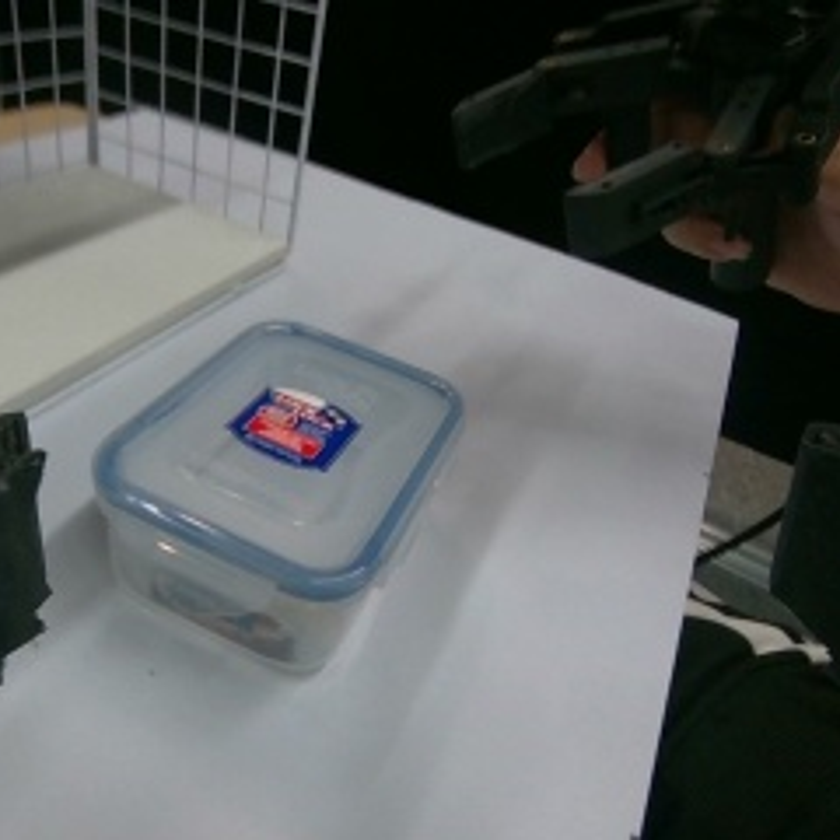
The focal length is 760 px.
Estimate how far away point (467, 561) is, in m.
0.290
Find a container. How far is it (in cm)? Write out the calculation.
Position in the image: (285, 477)
Edge pixels: (137, 415), (405, 545)
Size in the image = √((405 − 137)² + (545 − 415)²) = 298 px
Actual size ≈ 9.4 cm
Depth = focal length × actual size / size in the image = 760 × 9.4 / 298 = 24.0 cm
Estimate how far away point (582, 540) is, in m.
0.310
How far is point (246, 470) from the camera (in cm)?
23.2
